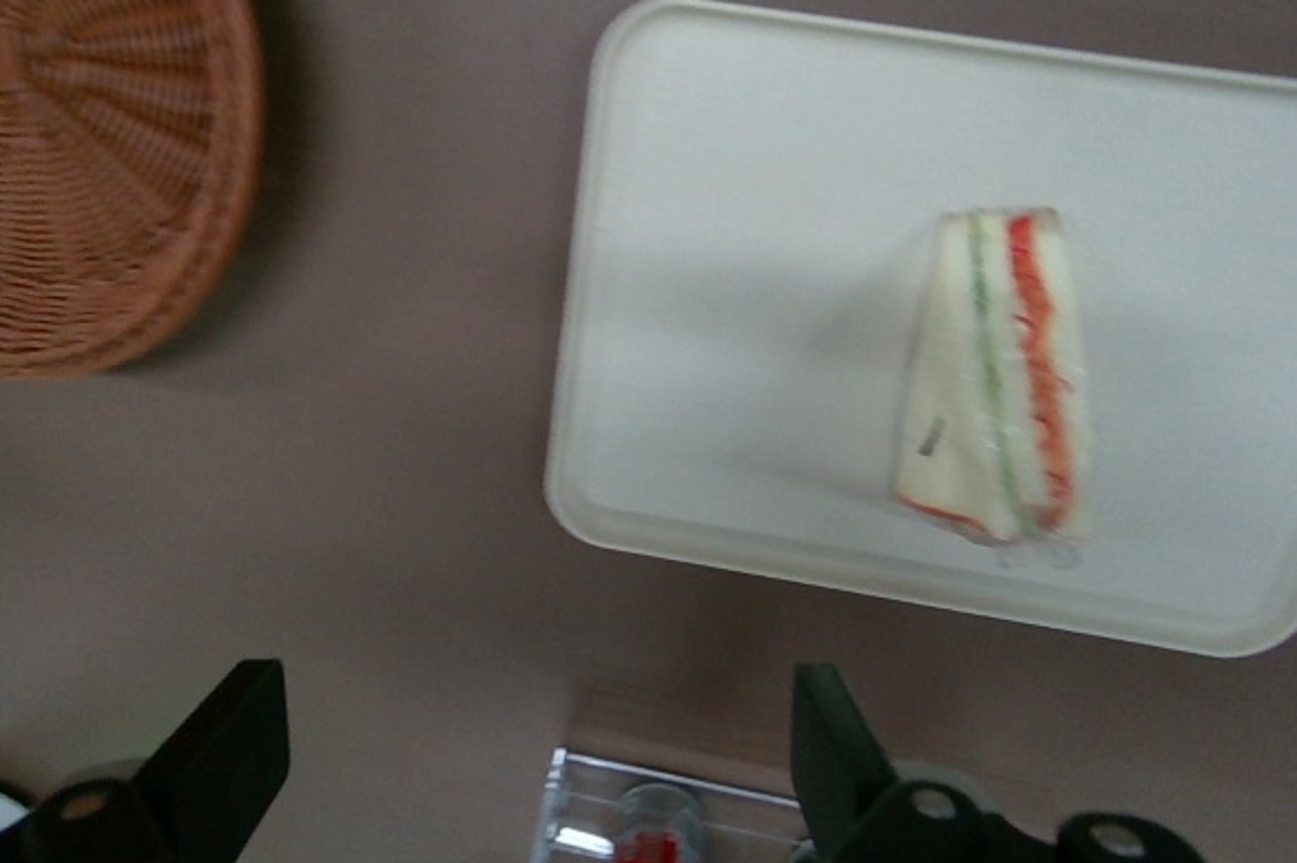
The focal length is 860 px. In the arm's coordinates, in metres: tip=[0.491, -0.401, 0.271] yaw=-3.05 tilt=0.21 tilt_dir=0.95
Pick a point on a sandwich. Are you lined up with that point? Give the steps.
Sandwich: at (992, 403)
Spot straight below the gripper: (658, 327)
Error right in the image ≈ 0.156 m
Error up in the image ≈ -0.030 m
Image right, in the arm's axes = (cos(yaw), sin(yaw)) = (cos(-3.05), sin(-3.05)) = (-0.996, -0.091)
Image up, in the arm's axes = (-sin(yaw), cos(yaw)) = (0.091, -0.996)
Move = error right × image right + error up × image up = 0.156 × (-0.996, -0.091) + (-0.030) × (0.091, -0.996) = (-0.158, 0.016) m
Goal = tip + move = (0.491, -0.401) + (-0.158, 0.016) = (0.333, -0.385) m
Length of the move = √((-0.158)² + 0.016²) = 0.159 m
Lined up (within 0.02 m)? 0.159 ≥ 0.02, so no
